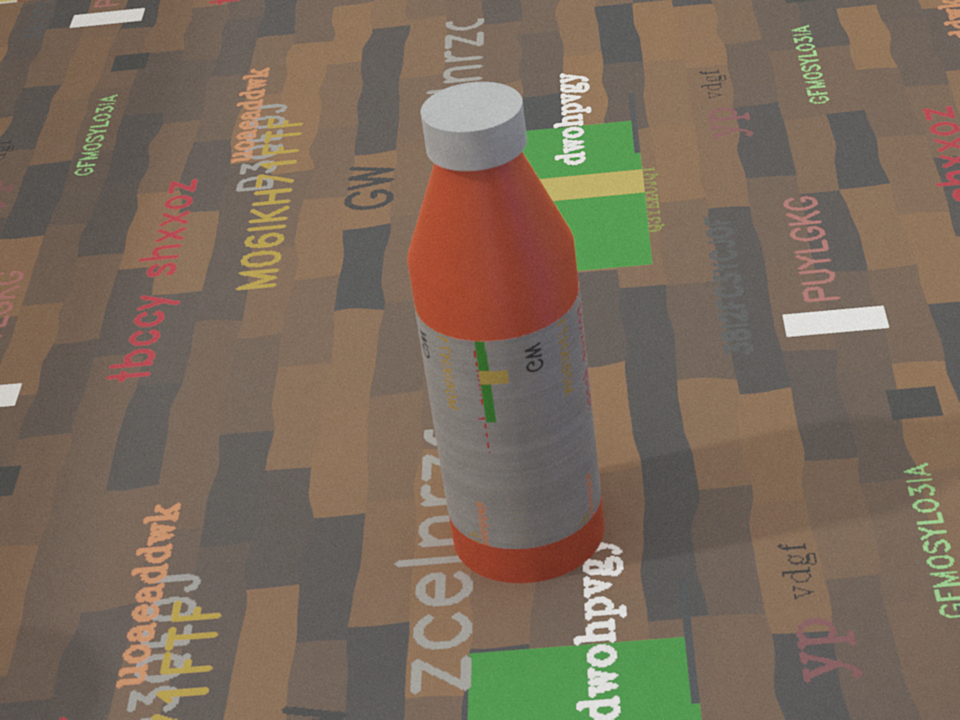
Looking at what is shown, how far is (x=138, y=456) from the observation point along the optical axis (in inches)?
29.62

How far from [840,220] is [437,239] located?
0.893 ft

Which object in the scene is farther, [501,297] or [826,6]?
[826,6]

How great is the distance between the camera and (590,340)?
0.779 m

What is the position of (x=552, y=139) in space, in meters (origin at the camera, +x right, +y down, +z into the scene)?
(0.032, -0.098, 0.909)

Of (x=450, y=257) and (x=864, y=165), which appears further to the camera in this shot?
(x=864, y=165)

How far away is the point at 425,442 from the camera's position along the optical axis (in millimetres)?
739

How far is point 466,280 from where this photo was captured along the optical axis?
60.5 cm

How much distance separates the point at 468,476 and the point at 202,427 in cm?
15.0

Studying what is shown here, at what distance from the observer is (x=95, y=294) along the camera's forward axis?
848 millimetres

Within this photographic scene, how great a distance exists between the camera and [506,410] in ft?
2.065

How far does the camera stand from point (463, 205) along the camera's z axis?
1.967 ft

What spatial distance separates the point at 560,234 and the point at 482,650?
136mm

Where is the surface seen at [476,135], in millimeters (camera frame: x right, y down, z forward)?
(-1, -64, 586)

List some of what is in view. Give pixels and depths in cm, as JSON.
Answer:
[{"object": "bottle", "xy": [503, 345], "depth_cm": 61.5}]

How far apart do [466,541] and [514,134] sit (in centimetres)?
14.9

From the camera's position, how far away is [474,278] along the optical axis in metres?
0.604
